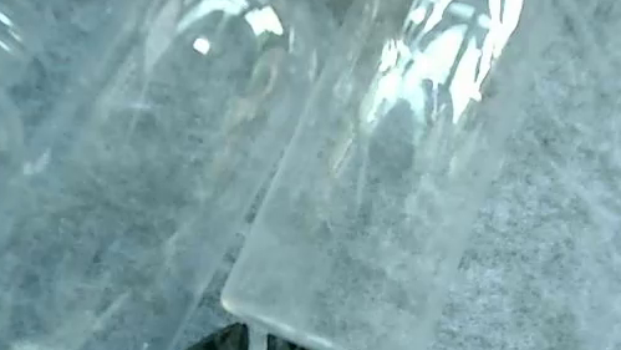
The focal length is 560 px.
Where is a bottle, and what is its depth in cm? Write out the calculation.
Location: (347, 262)
Edge pixels: (310, 102), (491, 177)
Size in the image = sqrt((491 - 310)^2 + (177 - 102)^2) = 196 px
Actual size ≈ 5.0 cm
Depth = focal length * actual size / size in the image = 560 * 5.0 / 196 = 14.3 cm
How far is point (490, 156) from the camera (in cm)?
14.4
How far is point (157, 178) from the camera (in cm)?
12.9
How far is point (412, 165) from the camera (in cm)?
14.0
